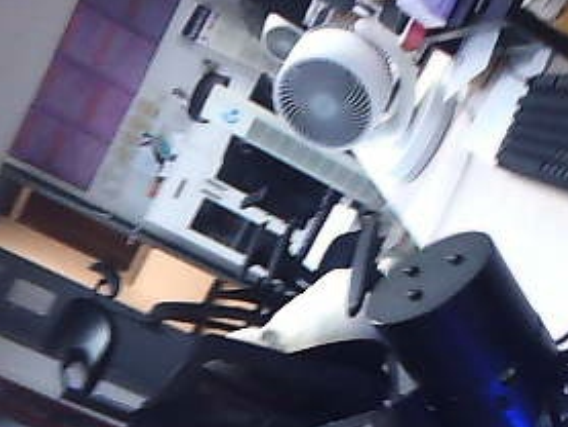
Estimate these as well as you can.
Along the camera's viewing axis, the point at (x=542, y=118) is one hundred ten centimetres out.
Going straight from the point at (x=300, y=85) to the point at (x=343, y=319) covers forty-nine centimetres.
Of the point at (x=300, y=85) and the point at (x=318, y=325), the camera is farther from the point at (x=318, y=325).
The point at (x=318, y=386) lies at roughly one hundred eighty-one centimetres from the camera.
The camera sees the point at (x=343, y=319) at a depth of one hundred eighty-five centimetres.
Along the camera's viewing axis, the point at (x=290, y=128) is one hundred seventy centimetres out.
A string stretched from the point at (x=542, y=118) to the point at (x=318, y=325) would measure eighty-nine centimetres.
